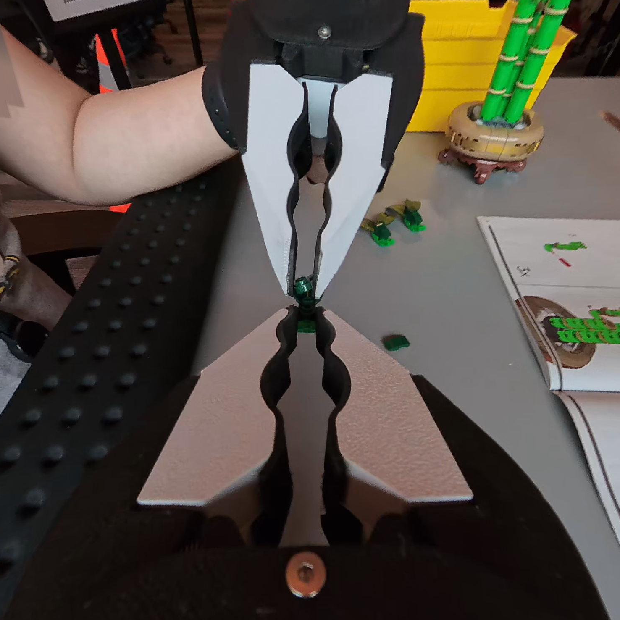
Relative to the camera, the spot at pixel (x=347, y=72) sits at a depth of seven inches.
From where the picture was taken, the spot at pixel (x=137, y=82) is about one hundred eleven inches away.
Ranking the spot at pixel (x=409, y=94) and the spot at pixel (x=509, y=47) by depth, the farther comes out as the spot at pixel (x=509, y=47).
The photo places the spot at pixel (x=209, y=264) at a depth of eleven inches.
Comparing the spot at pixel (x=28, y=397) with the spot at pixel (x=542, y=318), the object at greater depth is the spot at pixel (x=542, y=318).
